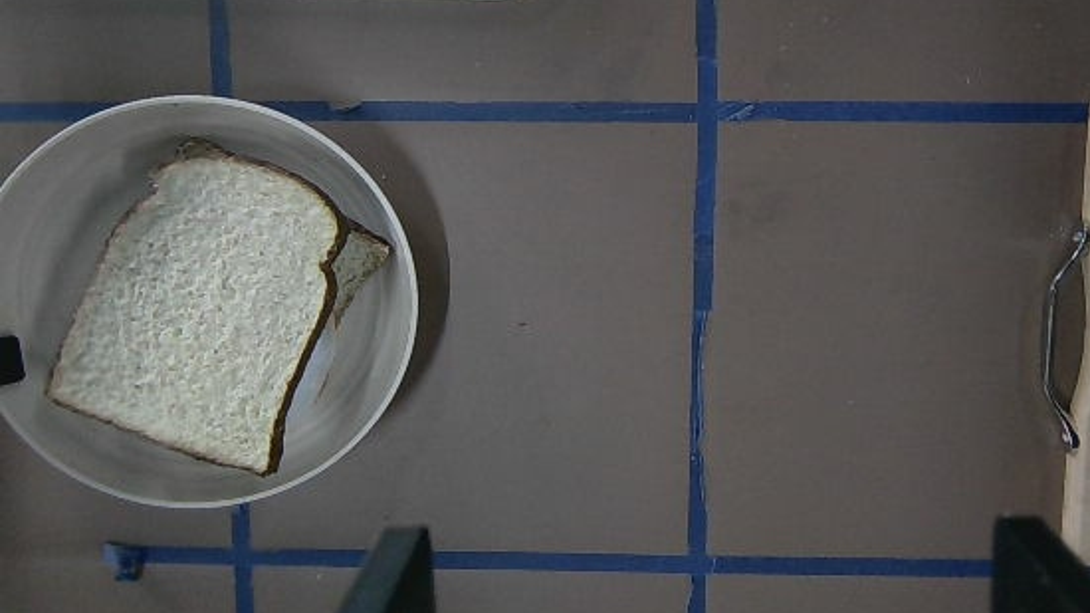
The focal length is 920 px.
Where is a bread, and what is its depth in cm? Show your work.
Pixel: (222, 278)
Endpoints: (148, 437), (287, 172)
Size in pixels = √((287 − 148)² + (437 − 172)²) = 299 px
Real size ≈ 14.9 cm
Depth = focal length × real size / size in pixels = 920 × 14.9 / 299 = 45.8 cm
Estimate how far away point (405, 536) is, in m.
0.140
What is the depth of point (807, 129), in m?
0.459
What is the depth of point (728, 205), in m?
0.464
